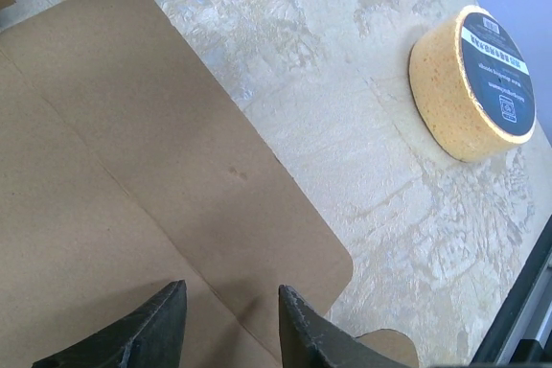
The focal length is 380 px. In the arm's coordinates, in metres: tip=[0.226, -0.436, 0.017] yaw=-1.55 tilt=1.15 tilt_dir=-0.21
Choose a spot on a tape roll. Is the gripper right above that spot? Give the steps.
Tape roll: pixel (470, 79)
Where the gripper would land: (216, 297)
Offset right in the picture ~ 0.162 m
Offset up in the picture ~ 0.146 m
Picture right, in the arm's axes = (cos(yaw), sin(yaw)) = (cos(-1.55), sin(-1.55)) = (0.021, -1.000)
Picture up, in the arm's axes = (-sin(yaw), cos(yaw)) = (1.000, 0.021)
Move = offset right * picture right + offset up * picture up = 0.162 * (0.021, -1.000) + 0.146 * (1.000, 0.021) = (0.149, -0.159) m
Target = tip + move = (0.226, -0.436) + (0.149, -0.159) = (0.375, -0.595) m
Length of the move = sqrt(0.149**2 + (-0.159)**2) = 0.218 m
Lined up (within 0.02 m)? 0.218 >= 0.02, so no
